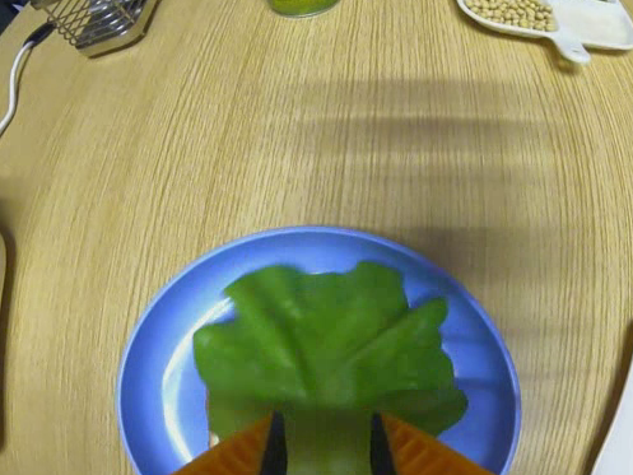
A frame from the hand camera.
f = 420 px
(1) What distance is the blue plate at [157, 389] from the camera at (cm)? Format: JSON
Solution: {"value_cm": 21.4}
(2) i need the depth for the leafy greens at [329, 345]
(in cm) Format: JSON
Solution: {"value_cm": 19.9}
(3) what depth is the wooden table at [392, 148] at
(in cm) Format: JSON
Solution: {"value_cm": 25.0}
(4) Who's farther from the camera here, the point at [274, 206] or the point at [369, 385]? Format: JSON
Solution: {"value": "point at [274, 206]"}
